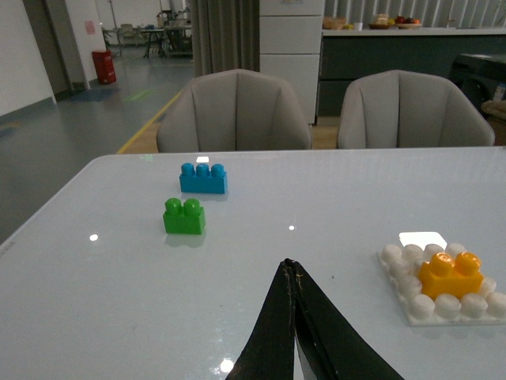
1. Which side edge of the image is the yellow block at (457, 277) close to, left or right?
right
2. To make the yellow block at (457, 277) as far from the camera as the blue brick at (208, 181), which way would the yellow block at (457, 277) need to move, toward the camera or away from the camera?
away from the camera
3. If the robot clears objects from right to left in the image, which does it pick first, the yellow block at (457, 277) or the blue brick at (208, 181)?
the yellow block
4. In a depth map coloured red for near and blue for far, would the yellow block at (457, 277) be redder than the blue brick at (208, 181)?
yes
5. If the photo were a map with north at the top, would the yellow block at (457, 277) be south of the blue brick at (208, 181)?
yes
